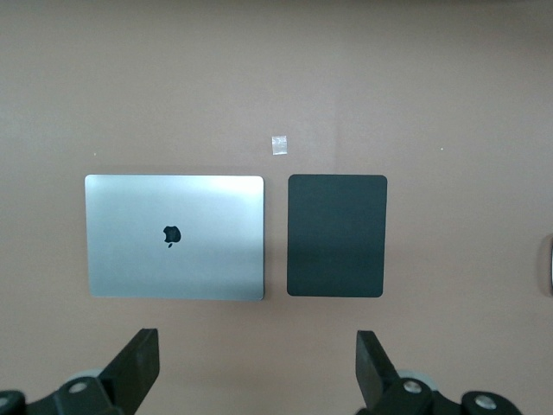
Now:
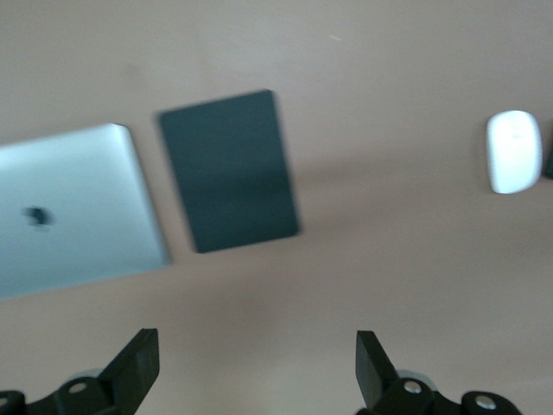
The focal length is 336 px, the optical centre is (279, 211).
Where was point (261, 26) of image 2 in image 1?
[387, 131]
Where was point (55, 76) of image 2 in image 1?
[223, 133]
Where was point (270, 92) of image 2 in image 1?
[384, 178]
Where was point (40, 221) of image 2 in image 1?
[173, 240]
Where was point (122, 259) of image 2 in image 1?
[226, 286]
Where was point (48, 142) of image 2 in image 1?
[202, 179]
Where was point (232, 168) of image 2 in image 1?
[338, 230]
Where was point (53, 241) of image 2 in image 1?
[175, 258]
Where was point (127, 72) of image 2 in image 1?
[278, 141]
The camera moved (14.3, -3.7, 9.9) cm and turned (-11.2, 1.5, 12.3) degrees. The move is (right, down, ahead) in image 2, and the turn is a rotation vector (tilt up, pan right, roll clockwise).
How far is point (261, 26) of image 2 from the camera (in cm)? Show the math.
In image 1: (387, 131)
Lens distortion: small
Without the rotation = (387, 131) rotated by (11.2, -1.5, -12.3) degrees = (357, 36)
Parallax in x = 357 - 261 = 96 px
Pixels from centre = 357 - 279 = 78 px
Depth = (focal length * move right - pixels from centre * move ahead) / parallax = (336 * 14.3 - 78 * 9.9) / 96 = (4804.8 - 772.2) / 96 = 4032.6 / 96 = 42.0 cm
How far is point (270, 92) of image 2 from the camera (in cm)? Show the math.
In image 1: (384, 178)
Lens distortion: small
Without the rotation = (384, 178) rotated by (11.2, -1.5, -12.3) degrees = (362, 89)
Parallax in x = 362 - 270 = 92 px
Pixels from centre = 362 - 279 = 83 px
Depth = (focal length * move right - pixels from centre * move ahead) / parallax = (336 * 14.3 - 83 * 9.9) / 92 = (4804.8 - 821.7) / 92 = 3983.1 / 92 = 43.3 cm
